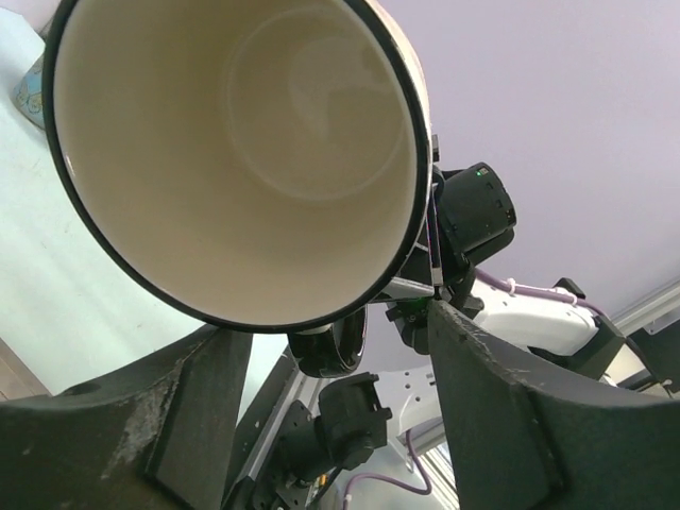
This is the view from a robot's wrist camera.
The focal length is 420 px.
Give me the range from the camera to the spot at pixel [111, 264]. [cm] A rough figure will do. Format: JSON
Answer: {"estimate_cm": 49}
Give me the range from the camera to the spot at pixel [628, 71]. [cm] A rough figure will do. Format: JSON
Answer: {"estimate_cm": 65}
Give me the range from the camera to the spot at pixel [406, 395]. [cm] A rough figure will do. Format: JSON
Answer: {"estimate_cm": 47}
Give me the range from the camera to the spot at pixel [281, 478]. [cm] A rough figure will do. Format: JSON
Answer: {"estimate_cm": 48}
